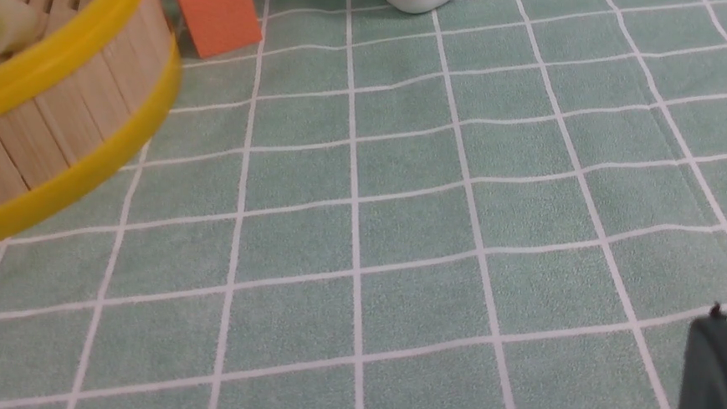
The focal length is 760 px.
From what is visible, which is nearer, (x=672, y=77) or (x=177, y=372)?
(x=177, y=372)

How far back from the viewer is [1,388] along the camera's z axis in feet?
0.901

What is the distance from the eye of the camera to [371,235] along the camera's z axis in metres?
0.301

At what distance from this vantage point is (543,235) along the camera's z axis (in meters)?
0.287

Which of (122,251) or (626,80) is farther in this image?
(626,80)

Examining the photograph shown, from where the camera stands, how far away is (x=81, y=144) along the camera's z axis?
0.334 metres

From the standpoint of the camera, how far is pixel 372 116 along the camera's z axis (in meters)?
0.356

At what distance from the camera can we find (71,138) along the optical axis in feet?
1.080

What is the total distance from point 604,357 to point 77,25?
0.791 feet

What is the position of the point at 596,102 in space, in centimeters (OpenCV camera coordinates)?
(10.7, -4.7, 34.0)

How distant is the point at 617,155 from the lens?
1.026 ft

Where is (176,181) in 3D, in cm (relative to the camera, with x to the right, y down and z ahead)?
(-8.1, -1.0, 34.1)

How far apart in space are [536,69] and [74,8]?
24.7cm

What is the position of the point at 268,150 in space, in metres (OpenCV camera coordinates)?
(-0.042, -0.024, 0.347)

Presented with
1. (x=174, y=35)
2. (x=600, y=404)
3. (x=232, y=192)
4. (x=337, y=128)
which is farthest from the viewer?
(x=174, y=35)

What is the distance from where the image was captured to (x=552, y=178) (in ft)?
1.012

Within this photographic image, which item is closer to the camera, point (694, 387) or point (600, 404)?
point (694, 387)

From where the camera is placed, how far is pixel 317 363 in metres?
0.262

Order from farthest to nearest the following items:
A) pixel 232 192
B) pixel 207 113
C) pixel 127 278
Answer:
pixel 207 113 > pixel 232 192 > pixel 127 278

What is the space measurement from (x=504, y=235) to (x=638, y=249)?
5.0cm

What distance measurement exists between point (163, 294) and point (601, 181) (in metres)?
0.177

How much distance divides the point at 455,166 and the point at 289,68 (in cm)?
11.7

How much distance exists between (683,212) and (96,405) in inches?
8.74
